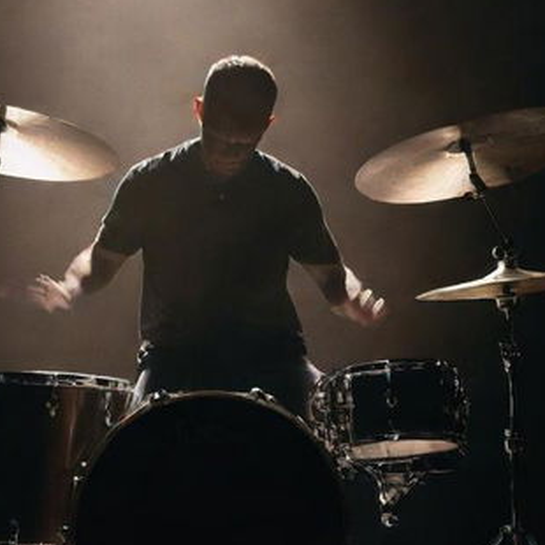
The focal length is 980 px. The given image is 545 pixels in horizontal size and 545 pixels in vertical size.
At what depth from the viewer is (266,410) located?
2.47 metres

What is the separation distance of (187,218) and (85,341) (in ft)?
4.51

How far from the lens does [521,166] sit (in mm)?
3414

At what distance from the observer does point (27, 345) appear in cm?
469

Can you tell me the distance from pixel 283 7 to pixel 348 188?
99cm

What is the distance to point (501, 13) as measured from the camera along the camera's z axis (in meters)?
4.89

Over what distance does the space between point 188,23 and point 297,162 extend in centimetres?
90

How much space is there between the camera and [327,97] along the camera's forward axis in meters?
4.91

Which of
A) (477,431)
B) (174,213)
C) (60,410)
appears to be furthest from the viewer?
(477,431)

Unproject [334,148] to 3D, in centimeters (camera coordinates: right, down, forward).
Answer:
(31, -61, 488)

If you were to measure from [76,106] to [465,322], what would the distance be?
85.8 inches

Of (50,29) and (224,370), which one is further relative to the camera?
(50,29)

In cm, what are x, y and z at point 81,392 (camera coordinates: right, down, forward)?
(-61, 38, 309)

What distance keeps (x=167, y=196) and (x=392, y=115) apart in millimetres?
1663

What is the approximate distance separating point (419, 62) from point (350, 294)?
1.72 m

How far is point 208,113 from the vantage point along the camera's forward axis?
3349mm

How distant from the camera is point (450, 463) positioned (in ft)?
10.2

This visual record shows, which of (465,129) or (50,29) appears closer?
(465,129)

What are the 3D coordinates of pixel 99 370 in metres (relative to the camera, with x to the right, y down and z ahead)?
(-0.84, 0.47, 4.71)

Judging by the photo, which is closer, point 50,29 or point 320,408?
point 320,408

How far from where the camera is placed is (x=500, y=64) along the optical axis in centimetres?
486

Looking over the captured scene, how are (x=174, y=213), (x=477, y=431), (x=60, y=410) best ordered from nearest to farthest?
(x=60, y=410)
(x=174, y=213)
(x=477, y=431)

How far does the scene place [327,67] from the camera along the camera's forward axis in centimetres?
493
